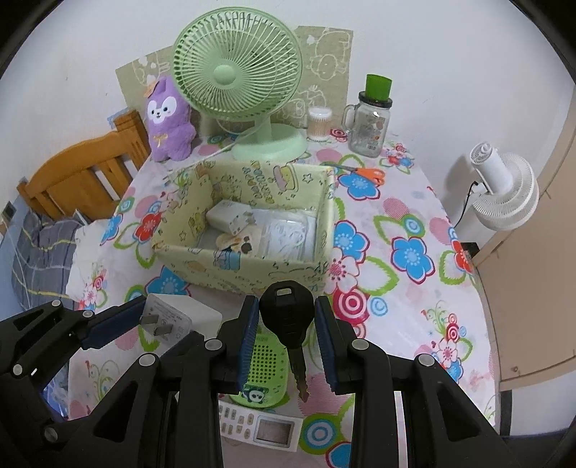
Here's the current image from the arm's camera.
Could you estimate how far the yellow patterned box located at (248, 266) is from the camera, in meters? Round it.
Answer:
0.21m.
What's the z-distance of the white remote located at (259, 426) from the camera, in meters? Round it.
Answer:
0.18m.
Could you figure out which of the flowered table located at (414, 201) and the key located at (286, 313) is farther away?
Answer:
The flowered table.
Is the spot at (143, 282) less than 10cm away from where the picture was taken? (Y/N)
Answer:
N.
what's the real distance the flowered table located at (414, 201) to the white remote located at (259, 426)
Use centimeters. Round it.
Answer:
44cm.
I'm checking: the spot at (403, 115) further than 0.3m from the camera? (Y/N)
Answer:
Y.
